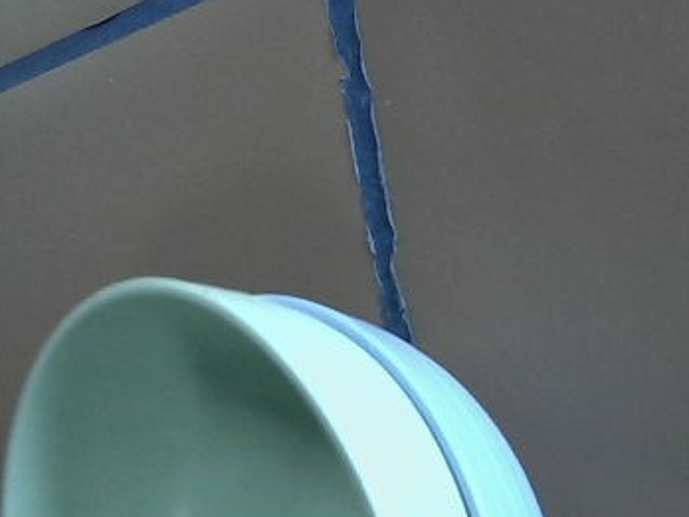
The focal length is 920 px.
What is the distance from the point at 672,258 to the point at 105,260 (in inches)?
7.53

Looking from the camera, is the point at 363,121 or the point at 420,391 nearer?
the point at 420,391

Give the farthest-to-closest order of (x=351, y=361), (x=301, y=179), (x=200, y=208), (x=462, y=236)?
(x=200, y=208), (x=301, y=179), (x=462, y=236), (x=351, y=361)

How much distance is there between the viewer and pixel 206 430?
24.4 cm

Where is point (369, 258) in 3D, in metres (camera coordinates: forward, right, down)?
(0.267, 0.007, 0.000)

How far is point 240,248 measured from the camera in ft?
0.958

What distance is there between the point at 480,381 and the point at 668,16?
0.106 metres

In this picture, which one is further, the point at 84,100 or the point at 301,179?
the point at 84,100

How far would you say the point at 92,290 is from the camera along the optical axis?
0.326 meters

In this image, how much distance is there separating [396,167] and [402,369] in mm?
70

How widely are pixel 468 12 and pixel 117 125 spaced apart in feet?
0.447

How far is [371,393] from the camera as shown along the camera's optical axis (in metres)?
0.199

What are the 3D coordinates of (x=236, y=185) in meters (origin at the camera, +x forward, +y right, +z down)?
(0.293, -0.035, -0.024)

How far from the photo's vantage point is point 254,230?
289 mm

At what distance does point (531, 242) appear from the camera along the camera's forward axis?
0.793 feet

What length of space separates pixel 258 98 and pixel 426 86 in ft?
0.196

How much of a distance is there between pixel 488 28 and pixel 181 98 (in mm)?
111

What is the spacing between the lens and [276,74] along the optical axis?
0.935ft

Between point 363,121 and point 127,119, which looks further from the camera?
point 127,119

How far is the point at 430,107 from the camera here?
25.7 cm

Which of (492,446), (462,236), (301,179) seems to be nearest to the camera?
(492,446)

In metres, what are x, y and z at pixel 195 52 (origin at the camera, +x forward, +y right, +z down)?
(0.303, -0.050, -0.069)

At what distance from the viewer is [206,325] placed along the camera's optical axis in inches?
8.97
